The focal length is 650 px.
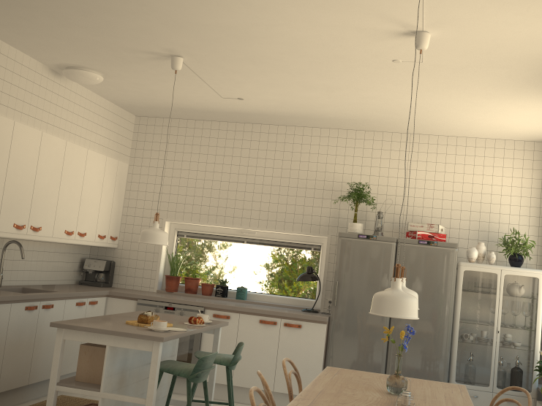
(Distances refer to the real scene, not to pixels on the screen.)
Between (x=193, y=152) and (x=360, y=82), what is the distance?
2728mm

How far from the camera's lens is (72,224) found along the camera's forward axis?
6.42 metres

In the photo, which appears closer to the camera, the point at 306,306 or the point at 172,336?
the point at 172,336

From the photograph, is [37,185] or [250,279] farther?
[250,279]

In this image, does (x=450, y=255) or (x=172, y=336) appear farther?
(x=450, y=255)

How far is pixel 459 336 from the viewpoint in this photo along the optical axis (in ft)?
19.8

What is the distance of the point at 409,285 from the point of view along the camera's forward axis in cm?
612

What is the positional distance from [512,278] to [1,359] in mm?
4452

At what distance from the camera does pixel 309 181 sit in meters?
6.98

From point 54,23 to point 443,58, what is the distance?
2709mm

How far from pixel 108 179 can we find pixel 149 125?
2.79 feet

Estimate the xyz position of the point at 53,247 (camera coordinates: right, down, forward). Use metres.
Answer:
(-2.22, 0.46, 6.74)

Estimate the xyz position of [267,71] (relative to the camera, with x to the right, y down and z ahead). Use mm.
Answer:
(-28, -1047, 5157)

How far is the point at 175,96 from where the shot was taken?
6360mm

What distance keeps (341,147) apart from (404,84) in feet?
6.37

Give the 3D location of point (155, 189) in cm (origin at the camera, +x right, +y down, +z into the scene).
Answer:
(-130, -15, 737)

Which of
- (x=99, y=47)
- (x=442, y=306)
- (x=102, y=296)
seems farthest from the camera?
(x=102, y=296)

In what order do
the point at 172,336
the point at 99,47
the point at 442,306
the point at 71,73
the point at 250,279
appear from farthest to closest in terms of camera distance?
the point at 250,279
the point at 442,306
the point at 71,73
the point at 99,47
the point at 172,336

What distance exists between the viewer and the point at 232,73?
5.32 m

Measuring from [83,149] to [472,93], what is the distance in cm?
374

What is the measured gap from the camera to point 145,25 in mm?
4394

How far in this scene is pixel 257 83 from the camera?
5.54 meters

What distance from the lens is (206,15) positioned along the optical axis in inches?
161
